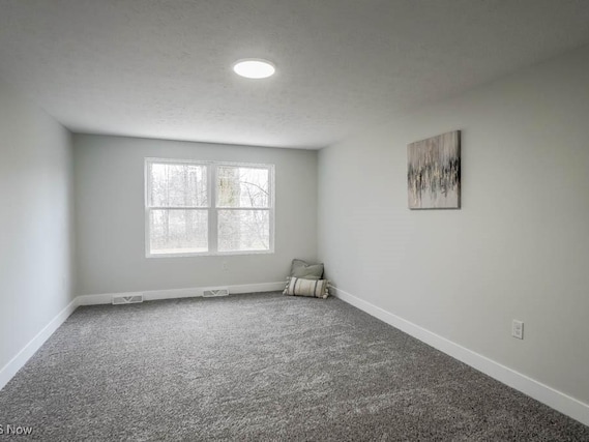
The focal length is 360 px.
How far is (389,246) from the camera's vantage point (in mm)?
3924

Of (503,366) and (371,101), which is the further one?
(371,101)

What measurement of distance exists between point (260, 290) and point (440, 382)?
10.9 feet

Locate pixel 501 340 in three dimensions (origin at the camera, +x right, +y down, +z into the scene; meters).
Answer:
(1.53, 0.88, 2.62)

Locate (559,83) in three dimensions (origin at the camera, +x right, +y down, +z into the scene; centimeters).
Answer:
(168, -87, 223)

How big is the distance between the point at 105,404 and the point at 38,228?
193cm

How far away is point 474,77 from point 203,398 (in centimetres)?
296

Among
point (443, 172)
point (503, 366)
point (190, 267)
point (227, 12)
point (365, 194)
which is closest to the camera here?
point (227, 12)

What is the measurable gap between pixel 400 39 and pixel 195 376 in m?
2.68

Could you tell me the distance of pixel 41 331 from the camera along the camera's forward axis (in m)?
3.41

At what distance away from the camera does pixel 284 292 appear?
17.4 feet

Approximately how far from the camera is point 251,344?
11.1ft

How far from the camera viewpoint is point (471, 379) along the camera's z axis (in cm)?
263

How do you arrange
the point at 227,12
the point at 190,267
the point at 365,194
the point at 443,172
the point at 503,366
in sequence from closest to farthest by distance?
the point at 227,12 < the point at 503,366 < the point at 443,172 < the point at 365,194 < the point at 190,267

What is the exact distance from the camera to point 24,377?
2.74 meters

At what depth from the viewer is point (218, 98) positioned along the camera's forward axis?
3.19 metres

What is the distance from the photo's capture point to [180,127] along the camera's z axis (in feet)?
14.1

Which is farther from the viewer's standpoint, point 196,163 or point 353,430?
point 196,163

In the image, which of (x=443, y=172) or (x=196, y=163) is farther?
(x=196, y=163)

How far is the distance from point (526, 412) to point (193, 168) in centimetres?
464

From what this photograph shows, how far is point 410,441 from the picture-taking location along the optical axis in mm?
1923

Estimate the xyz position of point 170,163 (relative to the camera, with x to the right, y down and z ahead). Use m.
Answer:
(-1.74, -0.81, 5.14)

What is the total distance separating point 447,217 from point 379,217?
3.42 ft
